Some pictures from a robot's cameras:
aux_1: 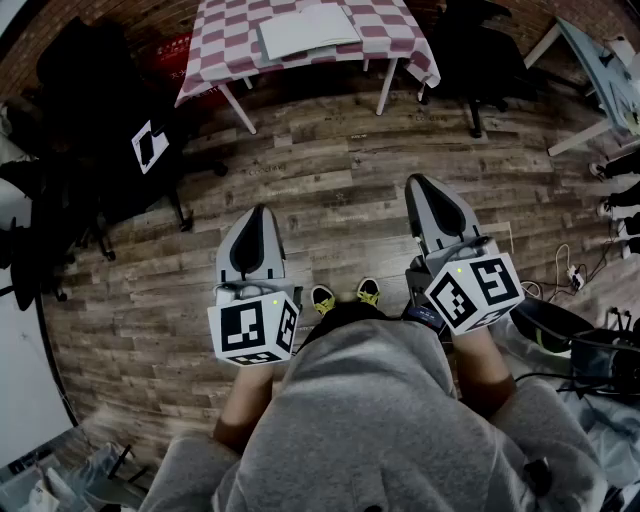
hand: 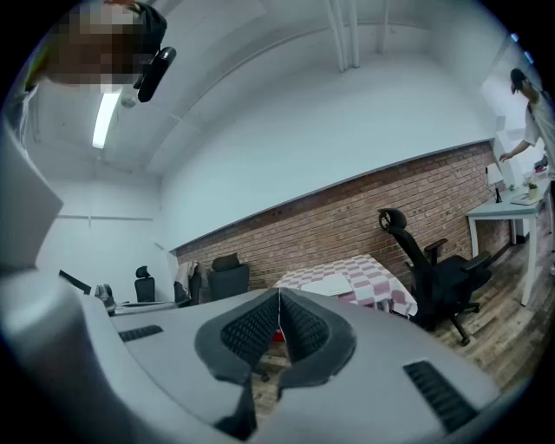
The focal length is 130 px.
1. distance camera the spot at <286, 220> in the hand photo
134.9 cm
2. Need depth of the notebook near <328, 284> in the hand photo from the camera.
71.5 cm
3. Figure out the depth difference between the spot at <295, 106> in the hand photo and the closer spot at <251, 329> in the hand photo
111.3 cm
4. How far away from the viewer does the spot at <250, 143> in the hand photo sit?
139.0 cm
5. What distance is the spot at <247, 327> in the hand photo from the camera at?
6.6 cm
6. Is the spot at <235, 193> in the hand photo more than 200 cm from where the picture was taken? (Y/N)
N
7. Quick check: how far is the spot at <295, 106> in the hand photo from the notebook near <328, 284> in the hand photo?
173.6 cm
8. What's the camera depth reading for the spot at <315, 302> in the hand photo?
7.9 cm
